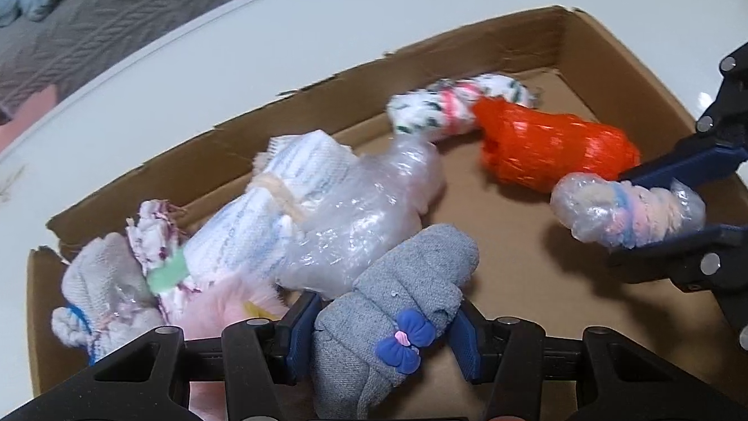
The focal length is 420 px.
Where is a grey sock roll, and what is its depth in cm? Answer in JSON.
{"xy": [403, 304], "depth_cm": 12.7}
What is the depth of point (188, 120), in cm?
25.6
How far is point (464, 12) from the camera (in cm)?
28.0
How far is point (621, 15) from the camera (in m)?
0.27
